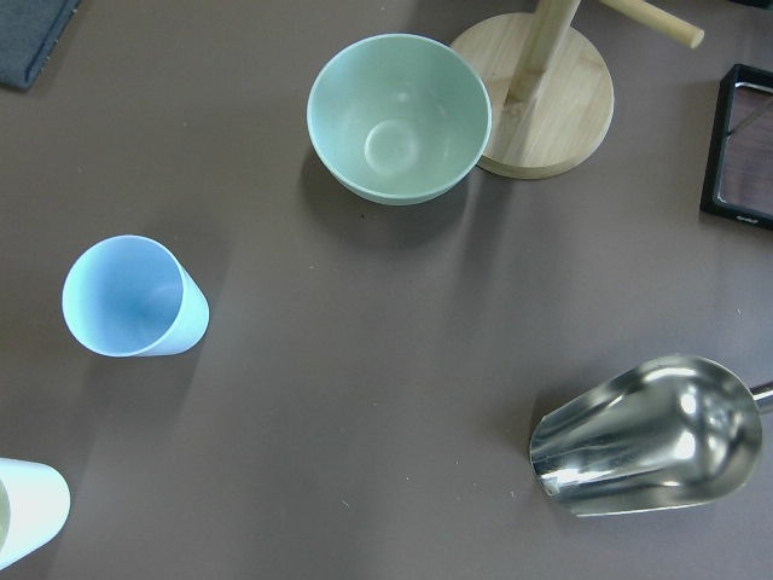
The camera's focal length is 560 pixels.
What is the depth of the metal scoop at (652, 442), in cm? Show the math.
Actual size ≈ 9.8 cm
Edges: (644, 363), (660, 508)
Size in pixels = √((660 - 644)² + (508 - 363)²) = 146 px
Distance from the camera = focal length · actual size / size in pixels = 560 · 9.8 / 146 = 37.6 cm
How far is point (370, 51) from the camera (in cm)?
42.6
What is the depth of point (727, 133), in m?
0.460
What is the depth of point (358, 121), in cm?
45.3
